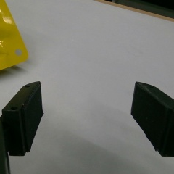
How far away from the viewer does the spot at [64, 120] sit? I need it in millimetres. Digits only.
130
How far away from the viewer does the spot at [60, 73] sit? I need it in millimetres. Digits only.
167
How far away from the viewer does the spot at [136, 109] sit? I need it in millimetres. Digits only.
99
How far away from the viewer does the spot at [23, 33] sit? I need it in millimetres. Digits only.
210
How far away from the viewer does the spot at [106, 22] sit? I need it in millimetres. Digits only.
278
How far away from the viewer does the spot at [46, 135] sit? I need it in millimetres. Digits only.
117
